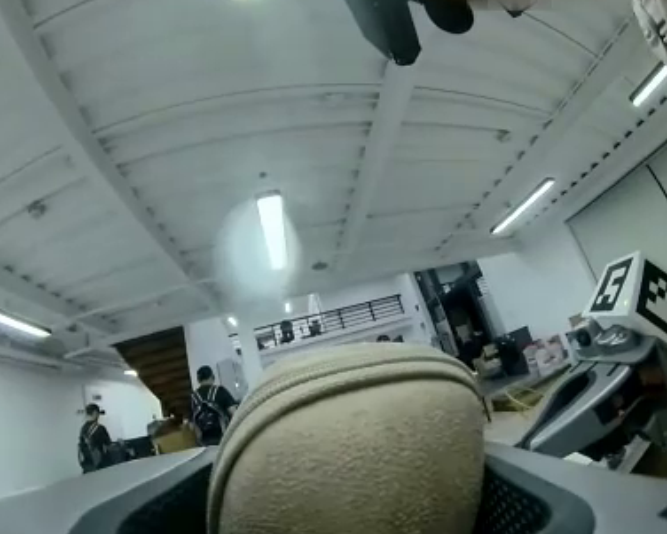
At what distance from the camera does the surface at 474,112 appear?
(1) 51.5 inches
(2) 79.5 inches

2

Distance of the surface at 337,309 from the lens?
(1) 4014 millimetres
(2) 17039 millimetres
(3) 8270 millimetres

1

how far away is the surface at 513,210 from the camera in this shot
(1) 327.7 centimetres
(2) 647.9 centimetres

1

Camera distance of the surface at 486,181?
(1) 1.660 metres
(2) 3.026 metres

2

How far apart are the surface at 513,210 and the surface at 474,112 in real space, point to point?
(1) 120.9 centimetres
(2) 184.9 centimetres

2

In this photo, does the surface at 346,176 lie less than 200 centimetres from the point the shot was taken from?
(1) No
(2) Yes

1

